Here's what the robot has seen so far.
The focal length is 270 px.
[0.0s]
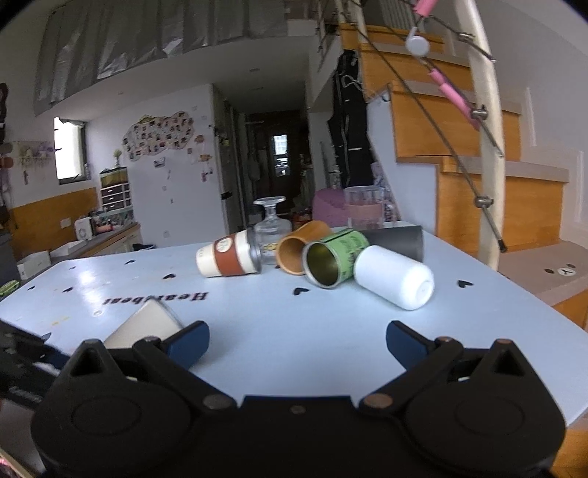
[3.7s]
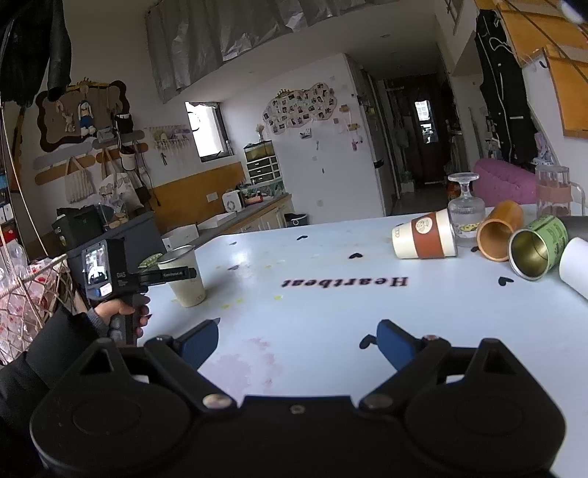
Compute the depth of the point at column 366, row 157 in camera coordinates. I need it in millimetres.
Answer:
That's 2742 mm.
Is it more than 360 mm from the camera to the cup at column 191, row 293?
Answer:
yes
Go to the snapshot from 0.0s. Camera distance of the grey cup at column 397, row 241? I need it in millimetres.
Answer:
I'd estimate 410 mm.
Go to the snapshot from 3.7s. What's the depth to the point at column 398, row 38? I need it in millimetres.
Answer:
1970 mm, roughly.
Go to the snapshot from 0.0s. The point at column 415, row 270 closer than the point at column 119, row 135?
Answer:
yes
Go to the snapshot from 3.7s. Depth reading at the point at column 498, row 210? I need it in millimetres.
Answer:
I'd estimate 373 mm.
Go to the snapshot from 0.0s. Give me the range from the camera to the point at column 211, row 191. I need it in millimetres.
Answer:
I'd say 2826 mm.
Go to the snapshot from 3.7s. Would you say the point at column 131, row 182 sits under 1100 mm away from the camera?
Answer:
no
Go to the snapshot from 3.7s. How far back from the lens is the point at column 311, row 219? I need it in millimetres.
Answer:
Its depth is about 3328 mm.
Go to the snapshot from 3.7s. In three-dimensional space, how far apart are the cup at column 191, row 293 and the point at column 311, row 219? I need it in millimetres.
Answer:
Around 2907 mm.
